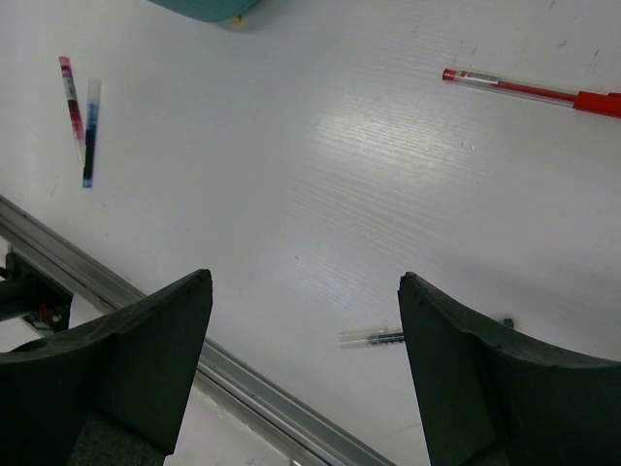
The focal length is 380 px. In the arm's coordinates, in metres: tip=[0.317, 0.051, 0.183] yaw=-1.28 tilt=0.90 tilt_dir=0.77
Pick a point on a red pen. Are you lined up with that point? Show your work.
Red pen: at (603, 104)
Where the gripper would land if lowered straight down: (422, 236)
Error right in the image ≈ 0.107 m
Error up in the image ≈ 0.086 m
Image right, in the arm's axes = (cos(yaw), sin(yaw)) = (cos(-1.28), sin(-1.28)) = (0.287, -0.958)
Image up, in the arm's axes = (-sin(yaw), cos(yaw)) = (0.958, 0.287)
Move = error right * image right + error up * image up = 0.107 * (0.287, -0.958) + 0.086 * (0.958, 0.287) = (0.113, -0.078) m
Target = tip + move = (0.317, 0.051) + (0.113, -0.078) = (0.430, -0.027) m
Length of the move = sqrt(0.113^2 + (-0.078)^2) = 0.137 m
Lined up (within 0.02 m)? 0.137 >= 0.02, so no
